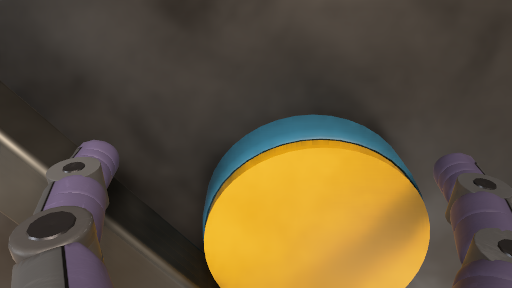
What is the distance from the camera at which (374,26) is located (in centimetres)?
14.3

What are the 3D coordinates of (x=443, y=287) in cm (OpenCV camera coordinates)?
(12.1, 9.3, 20.6)

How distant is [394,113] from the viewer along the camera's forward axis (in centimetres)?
16.0

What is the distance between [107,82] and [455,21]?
16.3cm

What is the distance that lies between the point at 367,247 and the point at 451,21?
0.355 feet

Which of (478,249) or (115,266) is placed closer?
(478,249)

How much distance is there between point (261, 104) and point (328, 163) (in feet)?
0.15

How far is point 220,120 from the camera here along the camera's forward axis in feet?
0.53

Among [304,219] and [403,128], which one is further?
[403,128]

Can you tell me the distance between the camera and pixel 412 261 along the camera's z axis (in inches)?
6.04

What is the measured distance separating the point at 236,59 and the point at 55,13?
0.08 metres

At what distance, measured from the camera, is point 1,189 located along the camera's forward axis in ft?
0.43

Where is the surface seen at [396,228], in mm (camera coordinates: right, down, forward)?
(63, 38, 144)

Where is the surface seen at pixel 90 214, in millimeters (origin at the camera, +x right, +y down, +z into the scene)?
(-46, 20, 88)

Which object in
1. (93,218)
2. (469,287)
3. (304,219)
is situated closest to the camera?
(469,287)

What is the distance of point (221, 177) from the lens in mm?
148

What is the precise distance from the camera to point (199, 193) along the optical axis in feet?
0.59

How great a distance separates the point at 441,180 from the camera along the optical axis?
0.12 metres

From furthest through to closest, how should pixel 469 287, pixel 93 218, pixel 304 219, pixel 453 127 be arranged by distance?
pixel 453 127 > pixel 304 219 > pixel 93 218 > pixel 469 287

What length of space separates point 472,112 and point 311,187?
9.4 cm

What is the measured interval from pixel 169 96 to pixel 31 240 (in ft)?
0.31

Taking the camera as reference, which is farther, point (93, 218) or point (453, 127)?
point (453, 127)

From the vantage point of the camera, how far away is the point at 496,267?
73 millimetres
